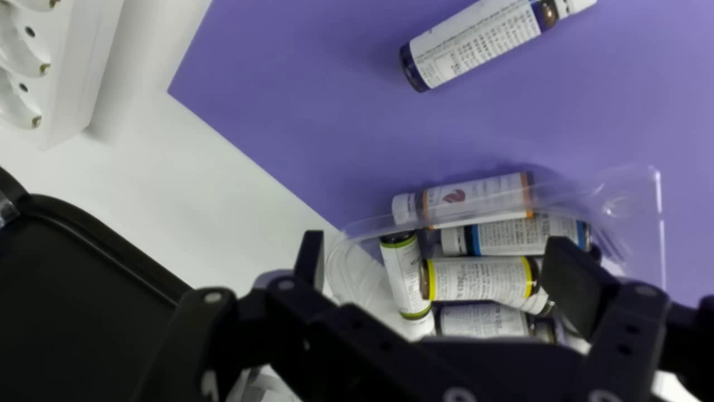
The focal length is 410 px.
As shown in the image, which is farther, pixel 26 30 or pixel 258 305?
pixel 26 30

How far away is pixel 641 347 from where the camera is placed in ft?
0.28

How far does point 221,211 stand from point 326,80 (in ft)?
0.45

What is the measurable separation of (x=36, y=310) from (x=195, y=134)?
0.645 feet

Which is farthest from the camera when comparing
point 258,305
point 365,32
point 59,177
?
point 59,177

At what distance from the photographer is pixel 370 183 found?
254 millimetres

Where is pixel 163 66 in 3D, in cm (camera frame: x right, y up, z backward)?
(-11.6, 8.1, -24.2)

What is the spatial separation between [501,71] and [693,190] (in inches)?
4.60

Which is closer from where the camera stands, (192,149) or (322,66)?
(322,66)

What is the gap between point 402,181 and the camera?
0.25 metres

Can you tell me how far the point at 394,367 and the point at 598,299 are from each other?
82mm

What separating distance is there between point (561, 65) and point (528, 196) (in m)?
0.06

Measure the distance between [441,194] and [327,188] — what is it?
77 mm

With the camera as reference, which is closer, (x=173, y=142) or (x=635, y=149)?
(x=635, y=149)

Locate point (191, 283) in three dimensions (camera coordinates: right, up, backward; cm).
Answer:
(-15.0, -7.2, -36.6)

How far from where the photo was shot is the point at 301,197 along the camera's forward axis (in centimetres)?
27.5

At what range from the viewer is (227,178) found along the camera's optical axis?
0.923 ft

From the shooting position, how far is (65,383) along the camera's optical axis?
0.31m

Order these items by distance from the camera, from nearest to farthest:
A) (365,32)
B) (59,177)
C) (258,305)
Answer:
(258,305), (365,32), (59,177)

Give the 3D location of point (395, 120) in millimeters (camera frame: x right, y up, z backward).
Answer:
(20, 45, -226)

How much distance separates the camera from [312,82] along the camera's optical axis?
22.4 cm

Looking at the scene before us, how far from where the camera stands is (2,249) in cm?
31.9

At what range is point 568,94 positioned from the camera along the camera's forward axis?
7.73 inches
